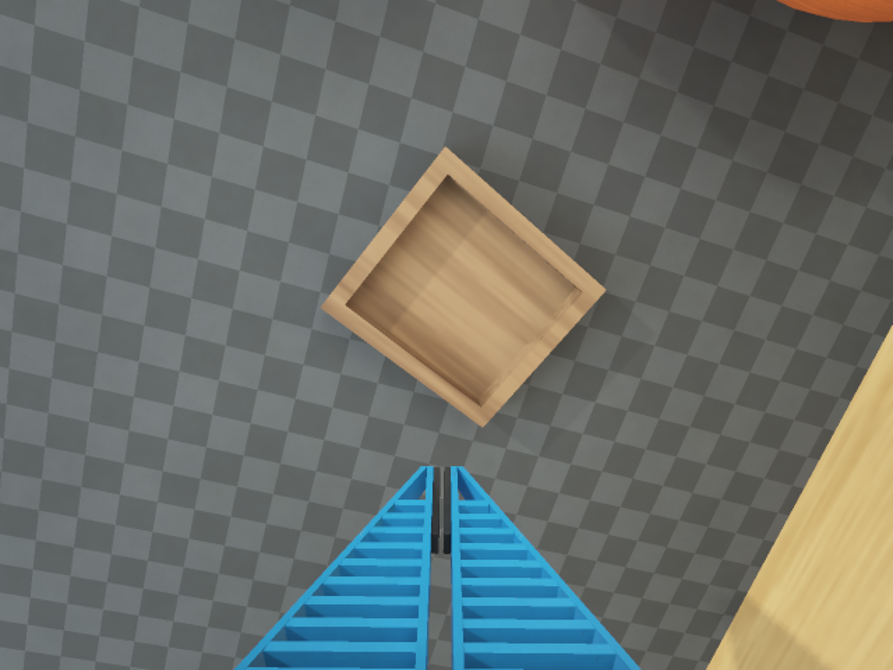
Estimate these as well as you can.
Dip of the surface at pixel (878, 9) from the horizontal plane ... 85°
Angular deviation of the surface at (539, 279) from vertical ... 90°
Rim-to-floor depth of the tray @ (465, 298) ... 0.01 metres
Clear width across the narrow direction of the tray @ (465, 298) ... 0.06 metres
